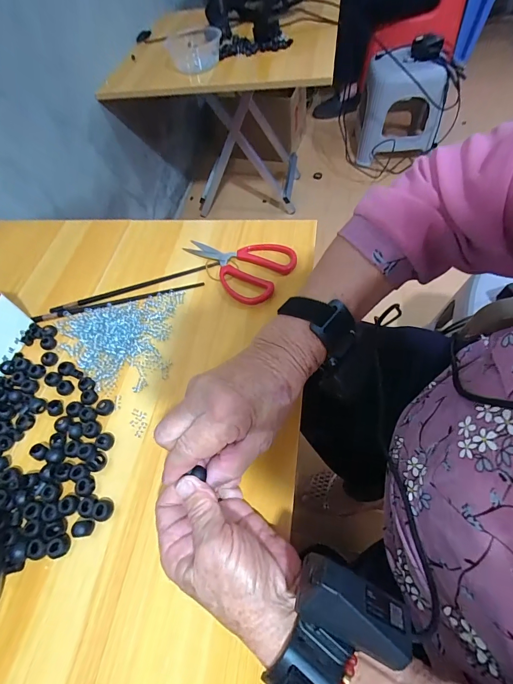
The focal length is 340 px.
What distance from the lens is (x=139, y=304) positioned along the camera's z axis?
444 millimetres

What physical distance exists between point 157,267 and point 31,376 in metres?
0.227

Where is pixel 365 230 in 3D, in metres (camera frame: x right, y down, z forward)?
(0.094, -0.096, 0.291)

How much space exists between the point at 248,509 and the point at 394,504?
0.529 feet

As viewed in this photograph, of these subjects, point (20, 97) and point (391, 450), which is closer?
point (391, 450)

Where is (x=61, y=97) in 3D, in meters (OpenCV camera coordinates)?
(-0.464, -0.582, 0.802)

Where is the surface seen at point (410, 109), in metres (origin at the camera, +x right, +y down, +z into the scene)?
(0.655, -0.991, 1.432)

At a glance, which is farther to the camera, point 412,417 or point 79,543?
point 412,417

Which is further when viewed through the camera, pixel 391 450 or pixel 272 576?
pixel 391 450

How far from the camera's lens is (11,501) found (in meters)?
0.322

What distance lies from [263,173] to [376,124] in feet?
1.660

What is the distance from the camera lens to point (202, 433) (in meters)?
0.234

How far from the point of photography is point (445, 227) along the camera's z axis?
0.272 m

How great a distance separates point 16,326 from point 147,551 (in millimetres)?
319

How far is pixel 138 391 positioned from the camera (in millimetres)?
378

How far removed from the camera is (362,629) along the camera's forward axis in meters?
0.193

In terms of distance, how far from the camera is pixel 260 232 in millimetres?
491

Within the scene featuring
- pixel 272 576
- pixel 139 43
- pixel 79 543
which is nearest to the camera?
pixel 272 576

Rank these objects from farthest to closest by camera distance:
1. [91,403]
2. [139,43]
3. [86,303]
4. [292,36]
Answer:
[139,43] → [292,36] → [86,303] → [91,403]

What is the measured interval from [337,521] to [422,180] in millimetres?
685

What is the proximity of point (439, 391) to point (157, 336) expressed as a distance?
335 mm

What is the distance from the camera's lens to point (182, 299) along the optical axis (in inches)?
17.48

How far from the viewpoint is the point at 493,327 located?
415 millimetres
